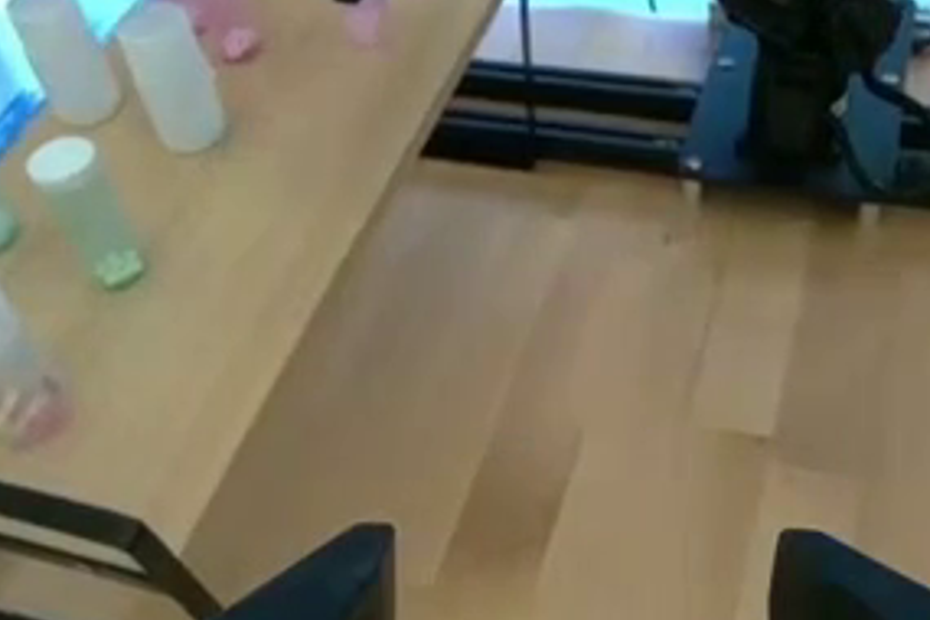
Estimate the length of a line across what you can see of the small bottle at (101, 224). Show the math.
True span ≈ 6.5 cm
Edge pixels: (49, 141), (135, 276)
Span in the image = √((135 - 49)² + (276 - 141)²) = 160 px
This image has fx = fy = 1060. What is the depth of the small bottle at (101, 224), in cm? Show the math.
Distance = focal length × true span / span in the image = 1060 × 6.5 / 160 = 43.1 cm
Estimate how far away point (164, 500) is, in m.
0.375
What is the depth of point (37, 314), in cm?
44.2
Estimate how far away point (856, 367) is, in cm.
56.3
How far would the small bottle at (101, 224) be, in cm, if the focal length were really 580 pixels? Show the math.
Distance = focal length × true span / span in the image = 580 × 6.5 / 160 = 23.6 cm
